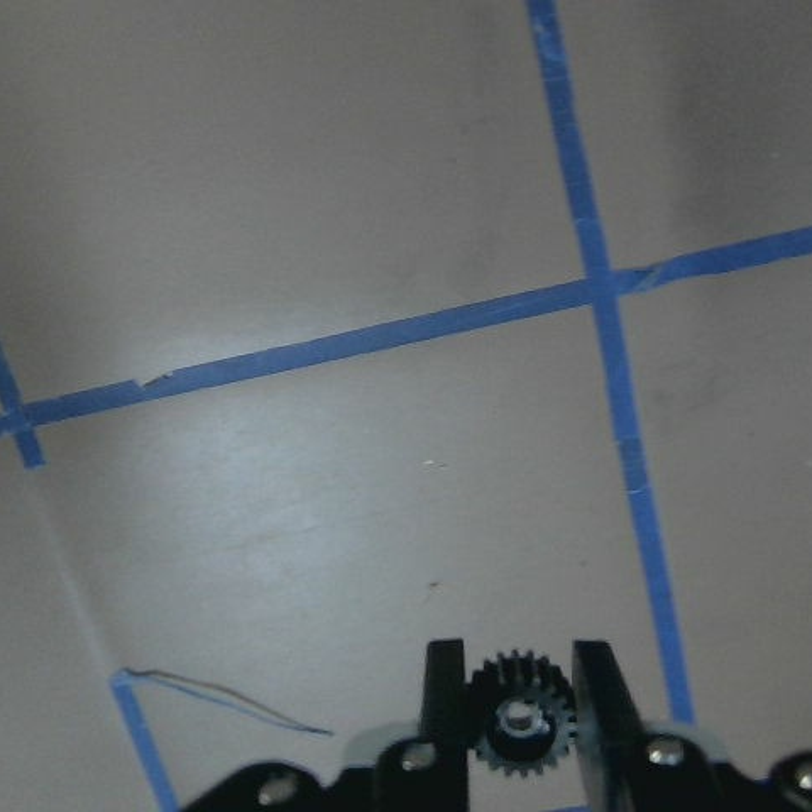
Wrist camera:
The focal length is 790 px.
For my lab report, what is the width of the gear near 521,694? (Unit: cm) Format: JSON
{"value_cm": 1.6}
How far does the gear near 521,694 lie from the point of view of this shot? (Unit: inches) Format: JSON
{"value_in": 5.7}
